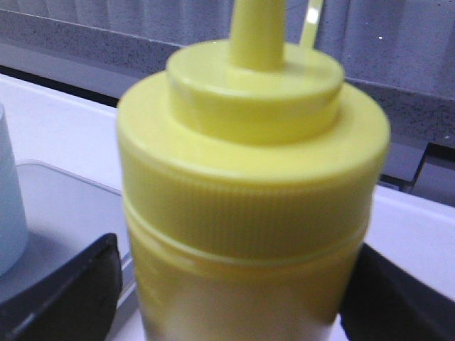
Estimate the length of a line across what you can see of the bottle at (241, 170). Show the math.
True span ≈ 6.0 cm
Edges: (122, 170), (380, 170)
Span in pixels = 380 − 122 = 258 px
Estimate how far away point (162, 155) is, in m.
0.062
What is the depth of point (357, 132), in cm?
8.1
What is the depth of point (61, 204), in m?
0.234
